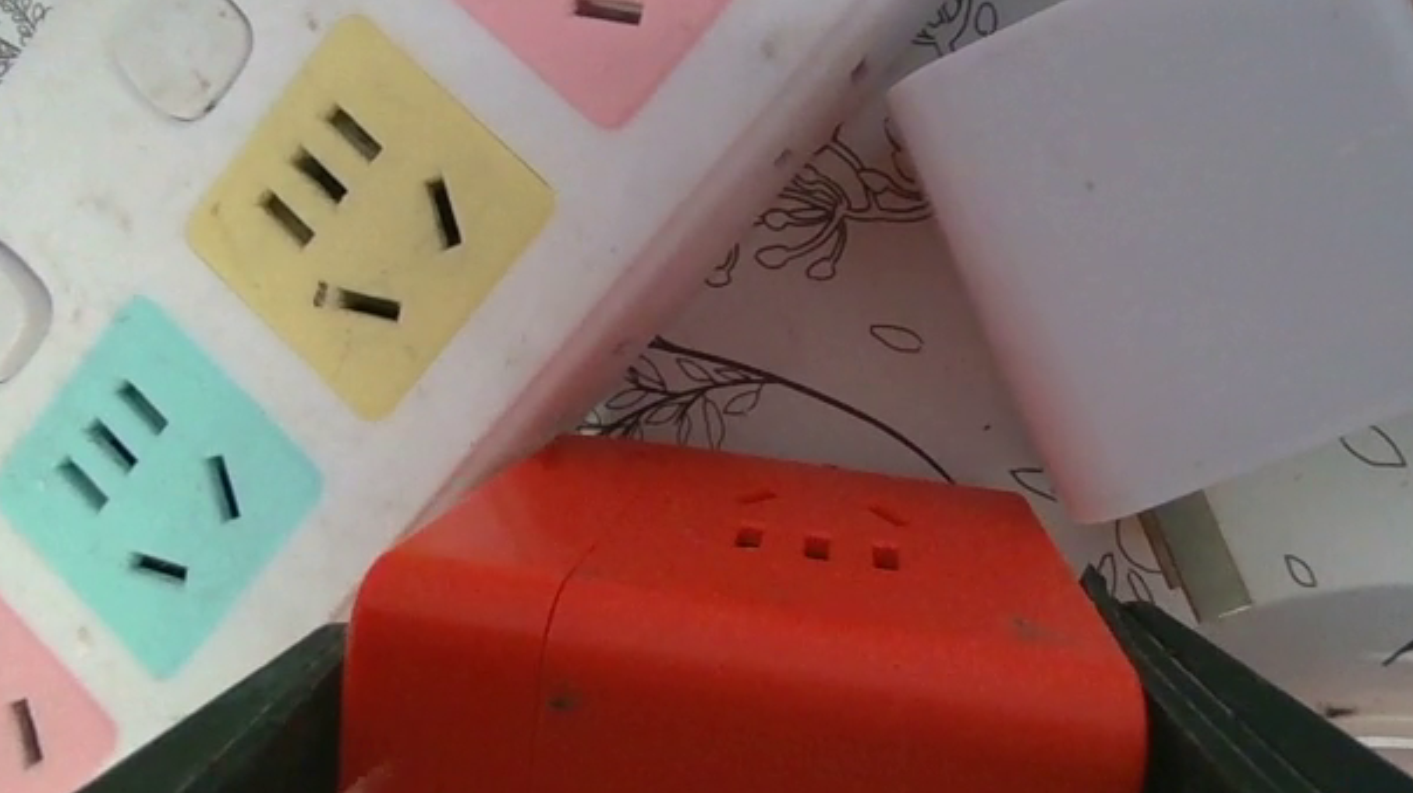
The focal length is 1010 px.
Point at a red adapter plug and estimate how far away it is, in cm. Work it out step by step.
Position in the image: (717, 660)
Endpoints: (347, 653), (1121, 653)
Apparent span = 1121 − 347 = 774 px
Physical span ≈ 6.0 cm
Distance from the camera = focal length × physical span / apparent span = 1010 × 6.0 / 774 = 7.8 cm
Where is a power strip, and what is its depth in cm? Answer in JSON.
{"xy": [490, 5], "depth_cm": 10.9}
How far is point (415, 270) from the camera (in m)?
0.11
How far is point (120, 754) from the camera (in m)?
0.12
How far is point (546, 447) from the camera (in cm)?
12.0
